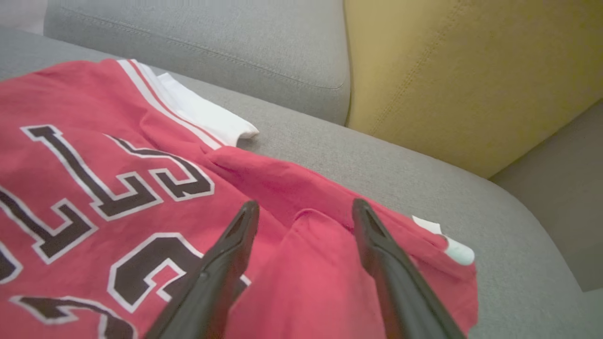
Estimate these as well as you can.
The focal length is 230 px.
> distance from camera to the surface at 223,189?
Close to 5.6 inches.
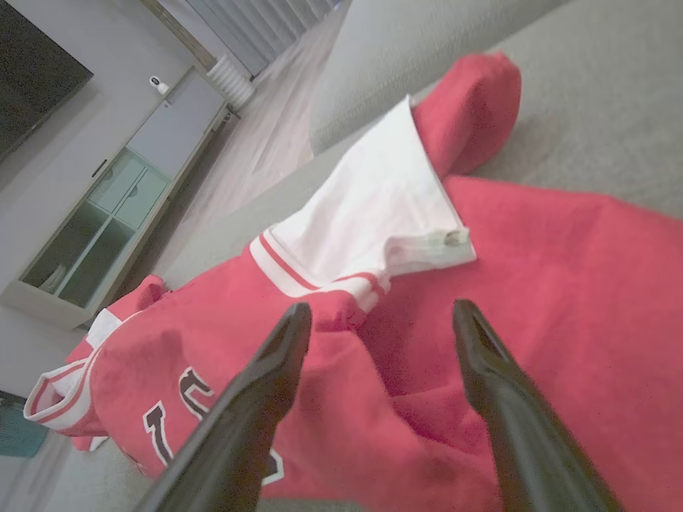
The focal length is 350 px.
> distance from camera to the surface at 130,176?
Close to 87.6 inches.
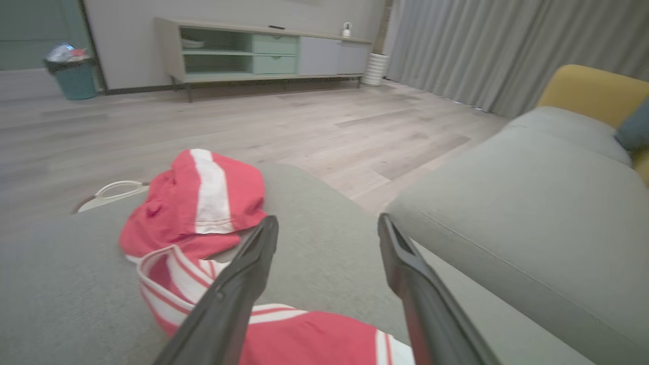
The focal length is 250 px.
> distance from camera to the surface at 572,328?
Close to 14.4 inches.
